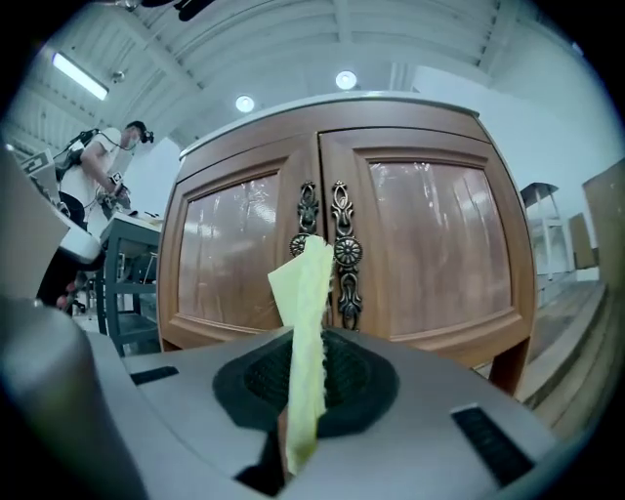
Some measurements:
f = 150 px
Let me know the depth of point (231, 335).
=> It's roughly 14cm from the lens.
Let me know the depth of the handles at (337, 252).
=> It's roughly 12cm from the lens.
Let me know the depth of point (199, 304).
=> It's roughly 15cm from the lens.
Let me know the depth of point (248, 219).
=> It's roughly 16cm from the lens.
